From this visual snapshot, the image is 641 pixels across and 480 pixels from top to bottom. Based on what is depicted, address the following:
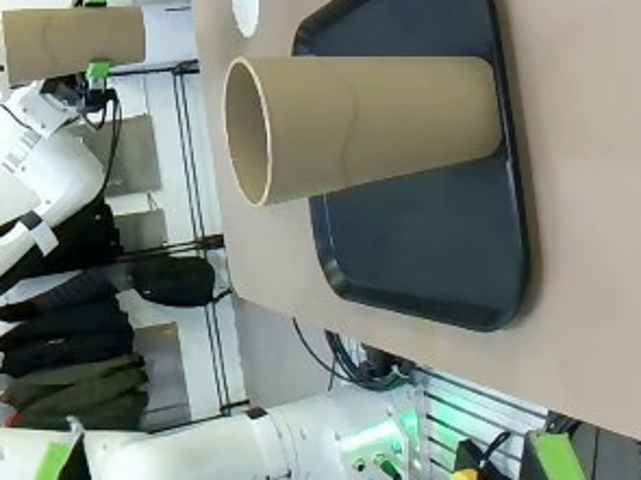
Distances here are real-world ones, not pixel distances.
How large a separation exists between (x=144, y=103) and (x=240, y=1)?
135.01 inches

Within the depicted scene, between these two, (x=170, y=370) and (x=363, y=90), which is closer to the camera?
(x=363, y=90)

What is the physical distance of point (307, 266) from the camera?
2.789 ft

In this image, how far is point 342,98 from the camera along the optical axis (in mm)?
424

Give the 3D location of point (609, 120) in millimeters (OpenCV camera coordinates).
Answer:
(152, -63, 394)

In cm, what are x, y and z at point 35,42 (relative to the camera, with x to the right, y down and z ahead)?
(-31.6, -22.2, 82.5)

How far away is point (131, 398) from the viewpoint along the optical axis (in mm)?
3943

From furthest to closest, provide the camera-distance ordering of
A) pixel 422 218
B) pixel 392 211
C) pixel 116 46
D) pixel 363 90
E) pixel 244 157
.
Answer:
pixel 116 46 → pixel 392 211 → pixel 422 218 → pixel 244 157 → pixel 363 90

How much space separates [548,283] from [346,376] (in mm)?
696

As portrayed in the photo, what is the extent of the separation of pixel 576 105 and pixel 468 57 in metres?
0.093

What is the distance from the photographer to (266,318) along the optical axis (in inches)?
150.39

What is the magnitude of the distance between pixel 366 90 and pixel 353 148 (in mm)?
34

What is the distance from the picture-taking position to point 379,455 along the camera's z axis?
3.207 ft

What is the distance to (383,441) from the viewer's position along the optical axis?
38.52 inches

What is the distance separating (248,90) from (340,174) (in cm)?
8.2

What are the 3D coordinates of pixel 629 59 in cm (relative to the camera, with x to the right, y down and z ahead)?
(15.6, -9.1, 37.3)

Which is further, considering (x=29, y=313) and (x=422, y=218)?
(x=29, y=313)

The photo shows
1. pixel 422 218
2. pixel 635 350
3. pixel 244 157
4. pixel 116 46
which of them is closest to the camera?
pixel 635 350

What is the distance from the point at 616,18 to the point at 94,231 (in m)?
3.802

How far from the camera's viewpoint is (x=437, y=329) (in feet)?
1.980

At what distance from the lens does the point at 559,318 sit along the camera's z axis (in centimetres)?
46.1

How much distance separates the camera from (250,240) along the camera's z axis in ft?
3.395

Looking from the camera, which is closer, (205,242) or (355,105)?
(355,105)
